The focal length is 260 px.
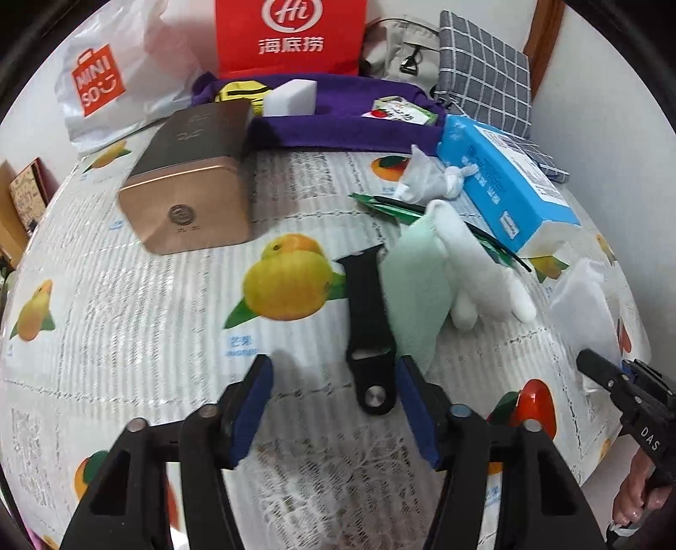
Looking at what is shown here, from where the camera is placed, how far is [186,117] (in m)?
0.14

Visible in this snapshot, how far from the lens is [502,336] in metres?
0.15

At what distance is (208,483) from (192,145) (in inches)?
6.41

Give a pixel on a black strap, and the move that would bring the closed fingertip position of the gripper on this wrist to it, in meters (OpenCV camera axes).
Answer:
[366,322], offset (0.018, -0.020, 0.006)

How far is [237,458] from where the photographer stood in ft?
0.21

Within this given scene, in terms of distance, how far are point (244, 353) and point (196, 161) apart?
107 millimetres

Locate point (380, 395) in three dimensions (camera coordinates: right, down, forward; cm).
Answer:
(2.3, 5.1, 12.2)

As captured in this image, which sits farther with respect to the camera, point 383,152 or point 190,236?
point 383,152

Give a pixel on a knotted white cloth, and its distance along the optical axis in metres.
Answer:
[426, 180], 0.192 metres

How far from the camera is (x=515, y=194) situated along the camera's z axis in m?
0.16

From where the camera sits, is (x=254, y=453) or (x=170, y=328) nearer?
(x=254, y=453)

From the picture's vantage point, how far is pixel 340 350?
135 mm

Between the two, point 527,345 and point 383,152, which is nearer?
point 527,345

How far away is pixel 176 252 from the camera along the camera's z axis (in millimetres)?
155

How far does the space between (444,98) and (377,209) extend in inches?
12.02

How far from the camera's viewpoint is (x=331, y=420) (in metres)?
0.12

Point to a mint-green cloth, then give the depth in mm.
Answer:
(415,284), 126 mm

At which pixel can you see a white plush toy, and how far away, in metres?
(473, 262), 0.119 metres

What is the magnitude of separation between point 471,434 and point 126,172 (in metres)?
0.36

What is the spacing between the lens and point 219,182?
4.71 inches

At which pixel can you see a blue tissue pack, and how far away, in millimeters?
(506, 178), 165 millimeters

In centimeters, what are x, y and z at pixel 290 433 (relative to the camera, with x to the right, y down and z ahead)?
(-2.1, 6.7, 11.1)

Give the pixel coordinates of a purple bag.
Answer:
(338, 115)
